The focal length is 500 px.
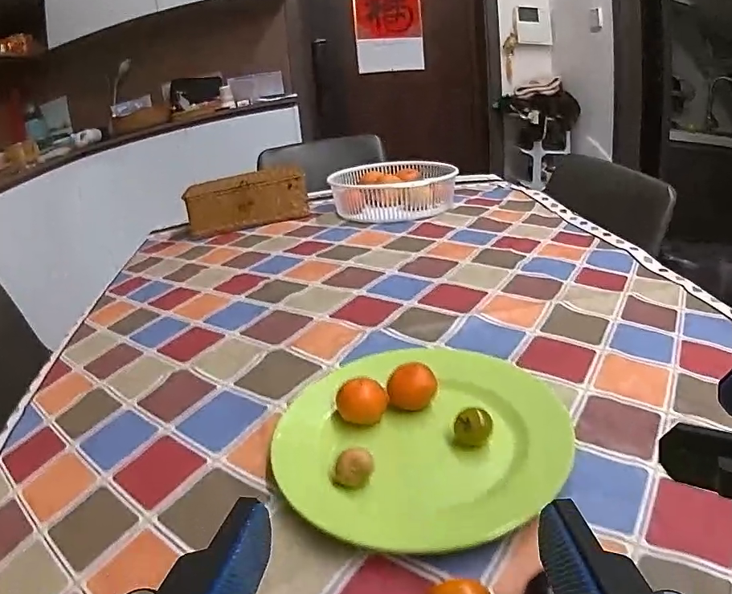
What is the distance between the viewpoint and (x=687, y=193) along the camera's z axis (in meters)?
1.863

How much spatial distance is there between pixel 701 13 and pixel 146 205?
9.980ft

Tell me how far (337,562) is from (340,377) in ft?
0.586

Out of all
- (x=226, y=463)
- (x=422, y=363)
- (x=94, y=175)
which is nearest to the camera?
(x=226, y=463)

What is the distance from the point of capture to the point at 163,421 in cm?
42.4

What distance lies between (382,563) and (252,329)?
359 mm

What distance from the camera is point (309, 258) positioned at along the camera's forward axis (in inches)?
30.45

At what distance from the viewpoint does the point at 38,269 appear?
4.279 ft

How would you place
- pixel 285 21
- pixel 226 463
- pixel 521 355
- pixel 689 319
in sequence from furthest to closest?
pixel 285 21
pixel 689 319
pixel 521 355
pixel 226 463

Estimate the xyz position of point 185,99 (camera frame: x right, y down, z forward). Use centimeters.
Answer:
(-78.9, -88.3, 194.7)

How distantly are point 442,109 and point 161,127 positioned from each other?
1.376 metres

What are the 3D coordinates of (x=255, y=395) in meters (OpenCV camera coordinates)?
(-0.104, 0.089, 0.445)

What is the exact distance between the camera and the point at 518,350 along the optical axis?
46.7 centimetres

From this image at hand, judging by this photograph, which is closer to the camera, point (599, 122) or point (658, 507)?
point (658, 507)

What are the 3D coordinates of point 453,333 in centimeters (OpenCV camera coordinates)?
(9.1, 3.7, 50.9)

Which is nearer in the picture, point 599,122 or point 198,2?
point 198,2

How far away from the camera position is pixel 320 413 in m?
0.385

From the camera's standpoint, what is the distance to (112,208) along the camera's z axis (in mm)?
1890

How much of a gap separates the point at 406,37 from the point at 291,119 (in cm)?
83.2

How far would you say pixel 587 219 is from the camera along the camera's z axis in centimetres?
85.2

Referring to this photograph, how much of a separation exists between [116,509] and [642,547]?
37.8cm

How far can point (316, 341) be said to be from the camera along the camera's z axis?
0.524 m

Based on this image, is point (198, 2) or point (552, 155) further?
point (552, 155)
